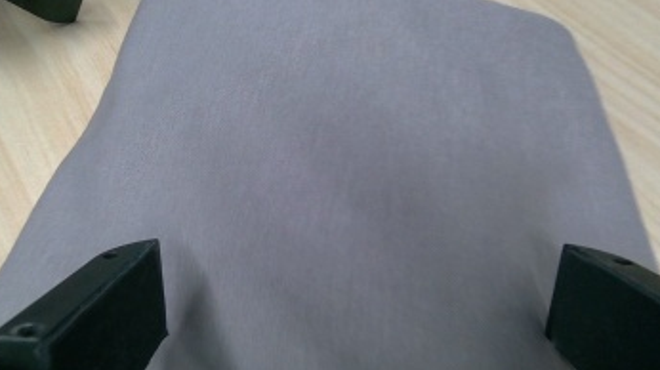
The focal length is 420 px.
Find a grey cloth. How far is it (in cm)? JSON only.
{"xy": [351, 145], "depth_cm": 12.2}
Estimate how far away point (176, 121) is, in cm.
13.6
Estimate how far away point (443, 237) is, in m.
0.106
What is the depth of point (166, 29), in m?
0.156
